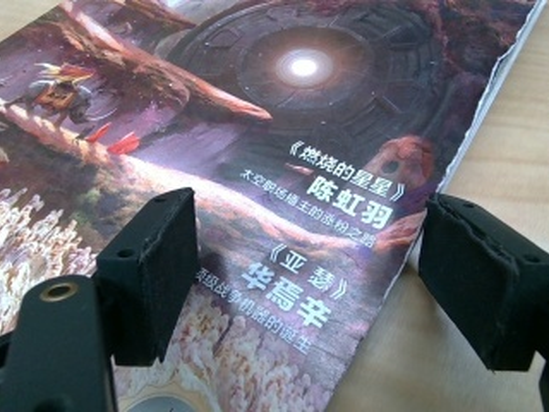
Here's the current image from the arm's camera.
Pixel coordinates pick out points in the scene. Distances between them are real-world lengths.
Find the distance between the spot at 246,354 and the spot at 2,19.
19.9 cm
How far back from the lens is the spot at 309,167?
10.4 cm
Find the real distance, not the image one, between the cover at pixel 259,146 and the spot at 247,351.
5.7 cm
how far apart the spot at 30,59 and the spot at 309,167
13.6 cm
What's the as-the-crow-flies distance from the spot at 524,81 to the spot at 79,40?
18.3 cm
